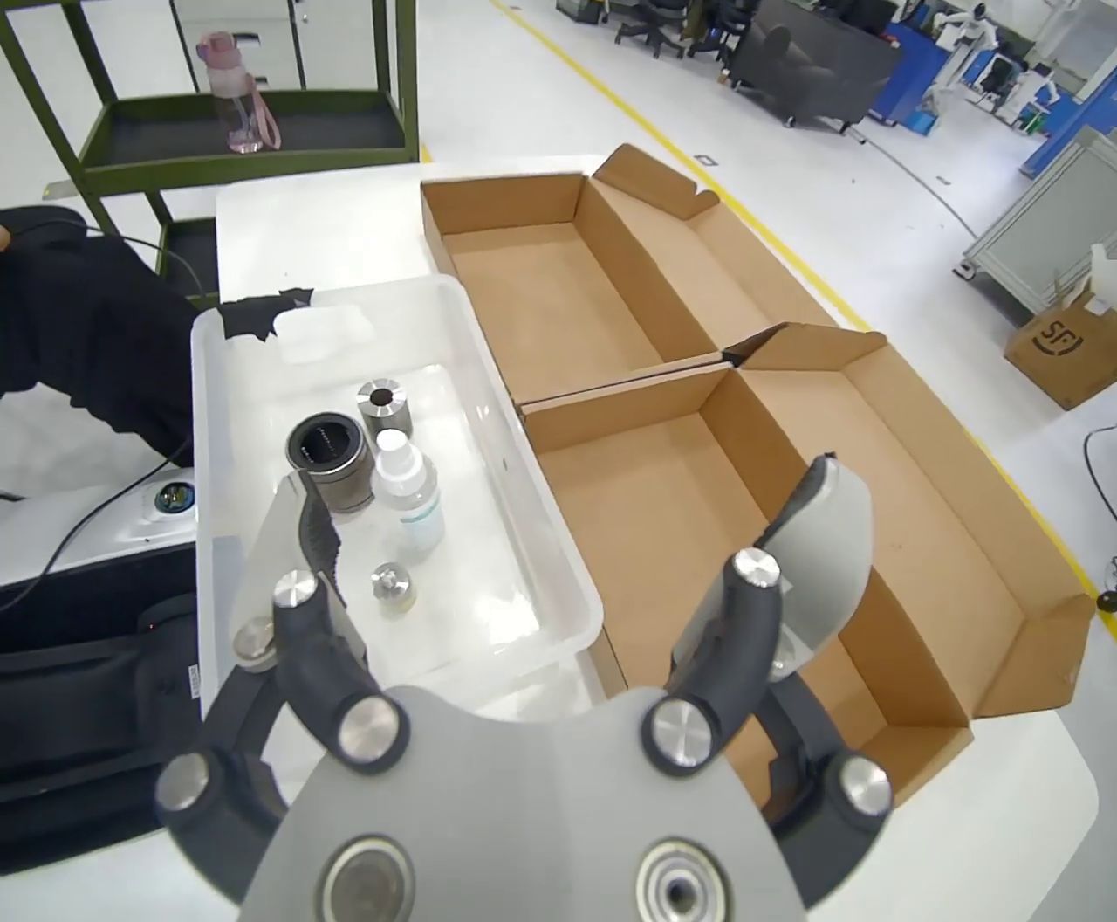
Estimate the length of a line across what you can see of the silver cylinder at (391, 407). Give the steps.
True span ≈ 3.5 cm
Edges: (361, 414), (408, 404)
Span in pixels = √((408 − 361)² + (414 − 404)²) = 48 px
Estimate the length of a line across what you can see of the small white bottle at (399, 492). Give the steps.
True span ≈ 3.6 cm
Edges: (375, 496), (438, 486)
Span in pixels = √((438 − 375)² + (496 − 486)²) = 64 px
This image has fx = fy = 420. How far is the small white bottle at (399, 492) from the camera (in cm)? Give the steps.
Distance from the camera = focal length × true span / span in pixels = 420 × 3.6 / 64 = 23.6 cm
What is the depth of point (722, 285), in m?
0.519
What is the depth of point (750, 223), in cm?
173.2
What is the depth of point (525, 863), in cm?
4.5
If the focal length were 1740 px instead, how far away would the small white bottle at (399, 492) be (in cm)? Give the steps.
Distance from the camera = focal length × true span / span in pixels = 1740 × 3.6 / 64 = 97.9 cm
